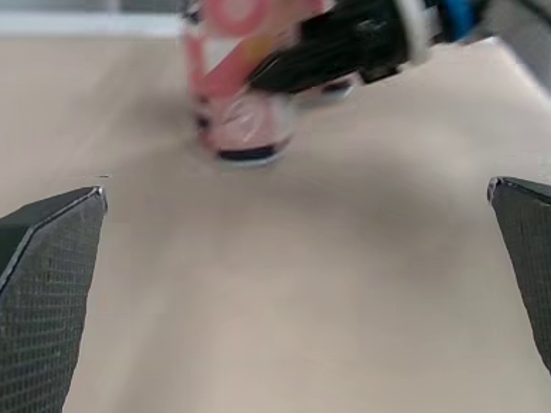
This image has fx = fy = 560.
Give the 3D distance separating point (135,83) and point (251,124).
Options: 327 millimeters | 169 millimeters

169 millimeters

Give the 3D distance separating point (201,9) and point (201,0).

5 millimeters

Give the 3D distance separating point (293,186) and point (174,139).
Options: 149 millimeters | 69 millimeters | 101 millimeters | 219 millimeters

101 millimeters

